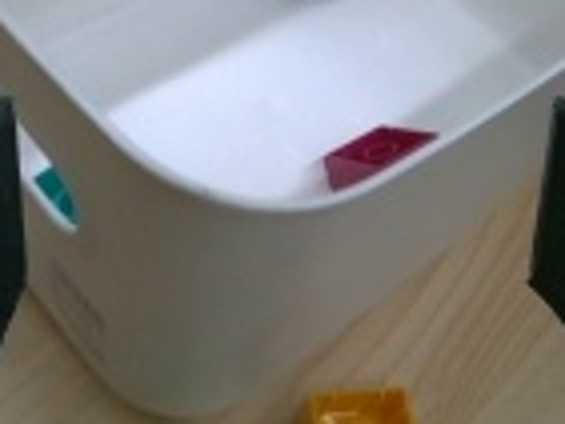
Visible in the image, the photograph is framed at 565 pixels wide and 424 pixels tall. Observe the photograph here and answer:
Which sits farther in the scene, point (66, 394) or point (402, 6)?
point (402, 6)

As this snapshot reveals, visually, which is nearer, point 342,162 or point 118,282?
point 118,282

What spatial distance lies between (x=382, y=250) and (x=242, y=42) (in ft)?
0.537

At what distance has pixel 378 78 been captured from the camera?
0.374 metres

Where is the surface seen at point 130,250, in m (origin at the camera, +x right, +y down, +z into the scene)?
(-0.033, 0.008, 0.186)

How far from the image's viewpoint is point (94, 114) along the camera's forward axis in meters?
0.158

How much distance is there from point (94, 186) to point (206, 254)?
0.027m

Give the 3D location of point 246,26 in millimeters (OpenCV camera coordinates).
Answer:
(-16, -81, 372)

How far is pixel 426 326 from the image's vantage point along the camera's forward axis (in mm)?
325

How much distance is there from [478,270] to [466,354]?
36 mm

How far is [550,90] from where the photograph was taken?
8.14 inches

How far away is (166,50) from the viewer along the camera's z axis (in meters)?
0.355

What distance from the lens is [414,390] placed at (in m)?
0.311

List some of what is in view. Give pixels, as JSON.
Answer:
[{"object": "dark red brick", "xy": [378, 154]}]

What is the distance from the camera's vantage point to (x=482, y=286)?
1.113 ft

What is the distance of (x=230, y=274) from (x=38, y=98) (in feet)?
0.176

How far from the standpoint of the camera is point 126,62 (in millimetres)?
346
